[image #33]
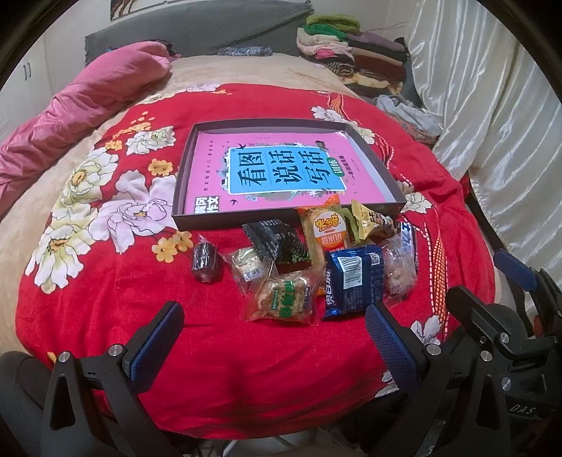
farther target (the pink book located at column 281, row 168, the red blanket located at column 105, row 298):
the pink book
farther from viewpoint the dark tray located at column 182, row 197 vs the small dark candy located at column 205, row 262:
the dark tray
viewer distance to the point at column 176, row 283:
197 mm
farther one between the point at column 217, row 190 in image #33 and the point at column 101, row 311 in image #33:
the point at column 217, row 190 in image #33
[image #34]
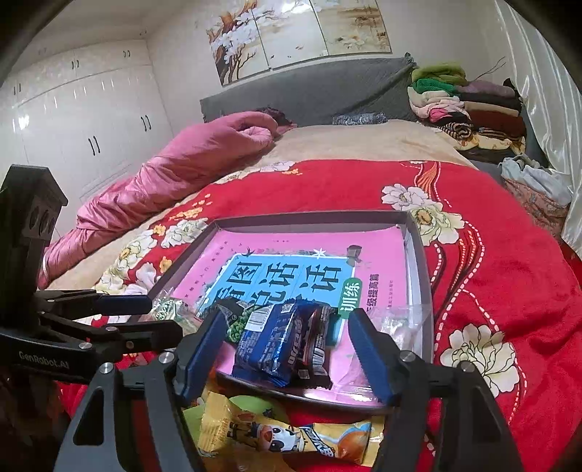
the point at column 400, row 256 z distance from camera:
223 mm
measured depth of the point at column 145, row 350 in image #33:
66 mm
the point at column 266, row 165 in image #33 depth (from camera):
315 mm
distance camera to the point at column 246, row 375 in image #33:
163 mm
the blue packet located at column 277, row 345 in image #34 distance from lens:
138 mm
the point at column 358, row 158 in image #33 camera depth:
348 mm
